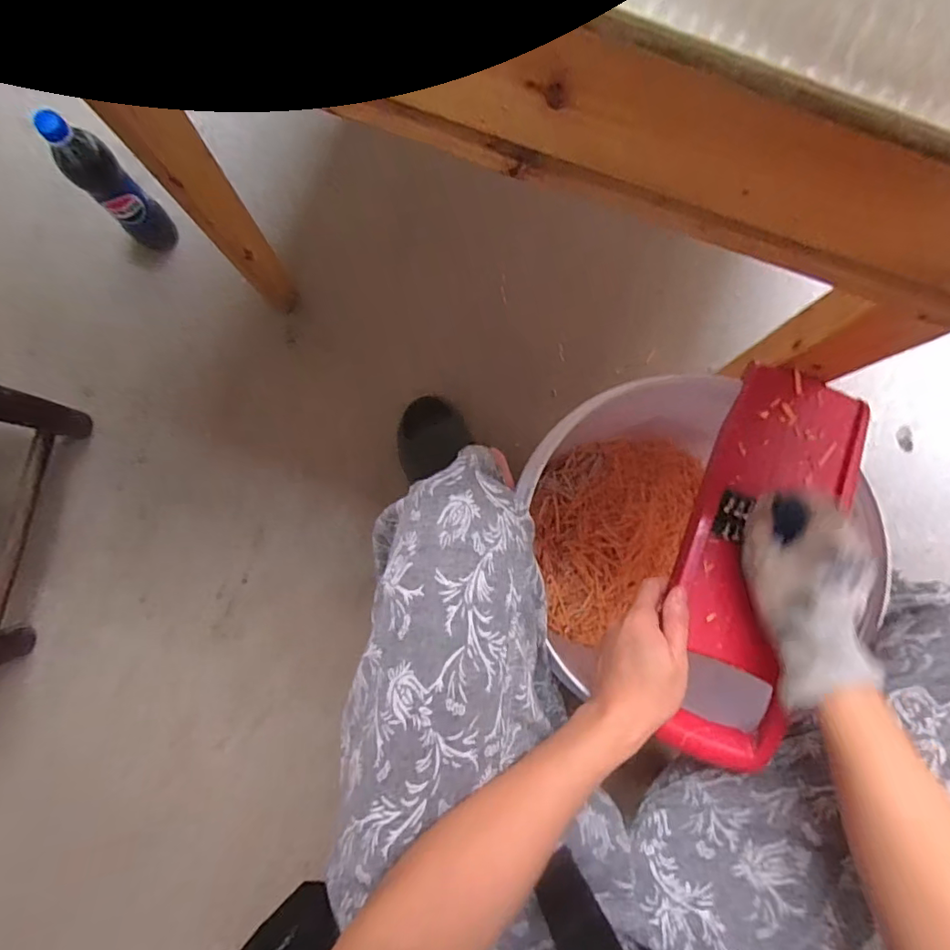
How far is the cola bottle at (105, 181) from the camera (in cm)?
69.2
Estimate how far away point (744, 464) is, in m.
0.404
